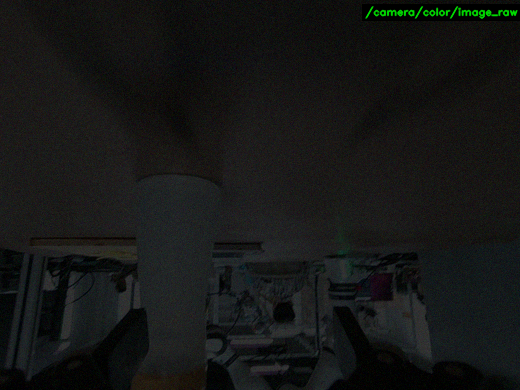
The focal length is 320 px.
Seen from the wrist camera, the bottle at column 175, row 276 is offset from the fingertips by 5.3 centimetres to the left.
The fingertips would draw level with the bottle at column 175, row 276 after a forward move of 6.9 centimetres.
